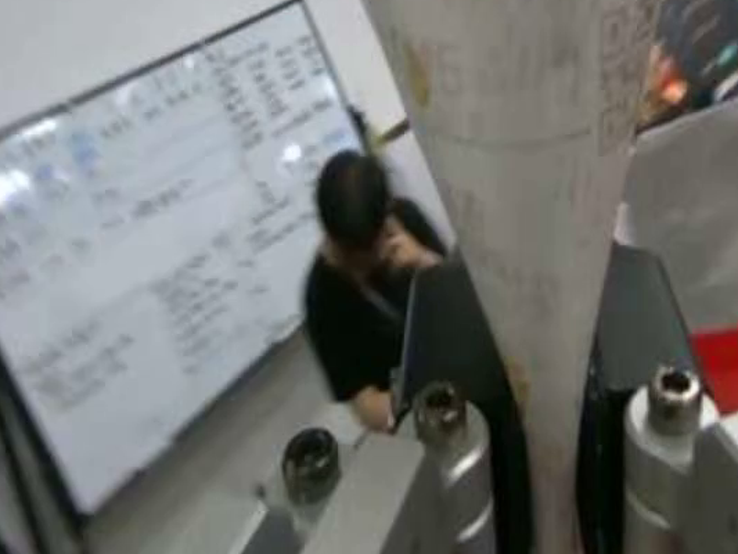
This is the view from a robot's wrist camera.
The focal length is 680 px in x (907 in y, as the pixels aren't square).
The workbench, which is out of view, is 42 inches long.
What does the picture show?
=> A gripper's dark jaws are around a pale, tapering object, with a dark-haired person in black and a whiteboard covered in writing behind it.
Tell me: the point at (74, 143) or the point at (265, 90), which is nearer the camera?
=> the point at (74, 143)
Let me check the distance from the point at (176, 184) to the point at (265, 90). Use m.
=> 0.45 m
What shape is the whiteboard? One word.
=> Rectangular
Which sits in front relative to the camera, the whiteboard at (140, 219) or the point at (331, 274)?
=> the point at (331, 274)
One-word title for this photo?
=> Workshop
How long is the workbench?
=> 42 inches
